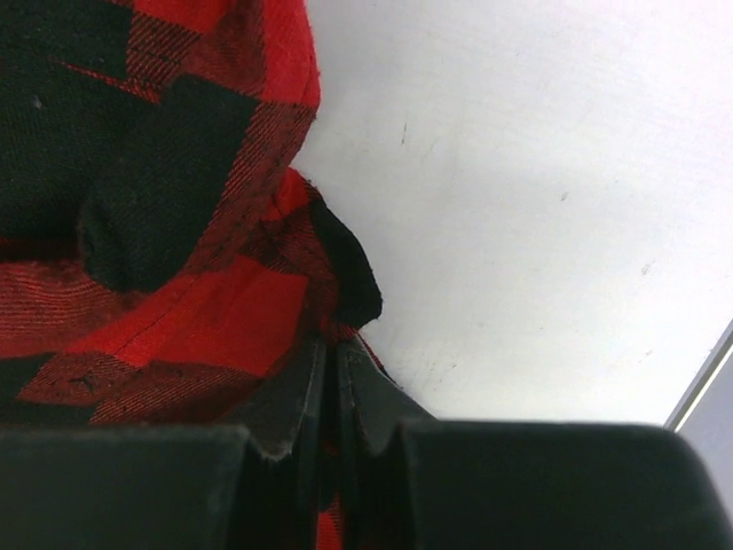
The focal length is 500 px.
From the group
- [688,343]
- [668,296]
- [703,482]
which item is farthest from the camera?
[688,343]

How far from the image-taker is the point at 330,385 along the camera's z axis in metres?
0.104

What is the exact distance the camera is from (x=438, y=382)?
0.600 feet

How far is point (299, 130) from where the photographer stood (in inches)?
4.39

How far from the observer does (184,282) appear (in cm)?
12.0

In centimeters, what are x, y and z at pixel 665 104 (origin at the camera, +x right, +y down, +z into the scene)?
(9.2, -5.2, 15.7)

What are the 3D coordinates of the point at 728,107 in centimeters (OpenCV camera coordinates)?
(11.7, -5.4, 16.5)

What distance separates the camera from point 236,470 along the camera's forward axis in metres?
0.033

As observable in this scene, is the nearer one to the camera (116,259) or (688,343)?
(116,259)

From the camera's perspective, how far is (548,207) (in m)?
0.160

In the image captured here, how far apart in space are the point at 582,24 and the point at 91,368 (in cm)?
15.9

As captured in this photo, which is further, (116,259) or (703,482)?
(116,259)

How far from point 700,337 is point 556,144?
132mm

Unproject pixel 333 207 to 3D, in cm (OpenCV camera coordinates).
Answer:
(-0.9, -1.8, 13.6)

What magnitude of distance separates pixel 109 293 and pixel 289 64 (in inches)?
2.54

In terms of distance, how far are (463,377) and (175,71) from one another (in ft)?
0.456

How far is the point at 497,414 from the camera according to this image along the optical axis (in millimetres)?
203

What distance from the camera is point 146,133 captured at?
0.100 metres

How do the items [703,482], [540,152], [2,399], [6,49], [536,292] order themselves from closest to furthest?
[703,482] → [6,49] → [2,399] → [540,152] → [536,292]

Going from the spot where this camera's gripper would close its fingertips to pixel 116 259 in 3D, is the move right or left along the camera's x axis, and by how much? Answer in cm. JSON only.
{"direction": "left", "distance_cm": 4.3}

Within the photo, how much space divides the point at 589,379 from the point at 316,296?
0.444 ft

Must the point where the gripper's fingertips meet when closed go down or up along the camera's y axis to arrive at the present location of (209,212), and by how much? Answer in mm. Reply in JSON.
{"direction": "up", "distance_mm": 32}

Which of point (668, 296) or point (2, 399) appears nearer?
point (2, 399)

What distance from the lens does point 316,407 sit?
0.087m

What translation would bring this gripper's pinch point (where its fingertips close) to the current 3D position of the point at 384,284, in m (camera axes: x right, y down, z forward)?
(0.017, -0.015, 0.005)

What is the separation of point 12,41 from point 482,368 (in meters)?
0.168

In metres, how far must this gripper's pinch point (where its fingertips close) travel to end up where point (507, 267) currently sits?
0.064
